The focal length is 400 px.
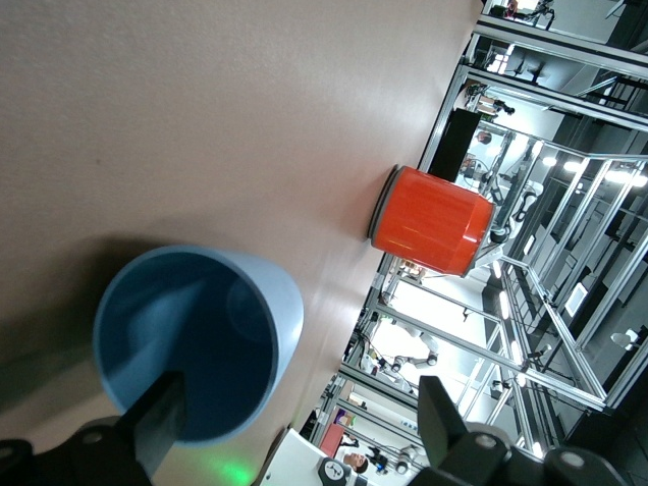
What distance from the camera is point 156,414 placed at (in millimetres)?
126

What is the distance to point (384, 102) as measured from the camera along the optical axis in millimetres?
492

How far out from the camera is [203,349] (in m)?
0.217

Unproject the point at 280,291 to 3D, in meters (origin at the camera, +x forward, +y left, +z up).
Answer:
(0.178, 0.019, -0.022)

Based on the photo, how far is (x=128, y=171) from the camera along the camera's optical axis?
14.6 centimetres

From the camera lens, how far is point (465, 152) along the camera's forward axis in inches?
64.64

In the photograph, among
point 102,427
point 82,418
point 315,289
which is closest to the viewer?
point 102,427

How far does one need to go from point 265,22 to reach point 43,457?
0.191m

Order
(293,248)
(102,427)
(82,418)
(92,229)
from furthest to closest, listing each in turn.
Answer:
(293,248)
(82,418)
(92,229)
(102,427)

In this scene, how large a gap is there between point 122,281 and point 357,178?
0.394m

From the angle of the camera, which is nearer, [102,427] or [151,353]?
[102,427]

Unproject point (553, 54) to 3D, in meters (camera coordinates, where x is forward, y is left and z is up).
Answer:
(1.022, -0.600, 0.493)

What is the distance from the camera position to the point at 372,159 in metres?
0.559

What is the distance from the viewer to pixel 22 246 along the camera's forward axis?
11.8cm

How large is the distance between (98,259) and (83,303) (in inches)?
0.71

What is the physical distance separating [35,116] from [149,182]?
53 millimetres

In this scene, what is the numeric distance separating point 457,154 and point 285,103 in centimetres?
156.0

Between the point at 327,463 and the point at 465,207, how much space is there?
53.8cm

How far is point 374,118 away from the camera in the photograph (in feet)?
1.555

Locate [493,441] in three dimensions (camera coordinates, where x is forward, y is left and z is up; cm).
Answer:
(10.4, -4.5, -5.3)

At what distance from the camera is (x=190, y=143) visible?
6.79 inches

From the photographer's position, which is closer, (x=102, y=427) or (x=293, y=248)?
(x=102, y=427)
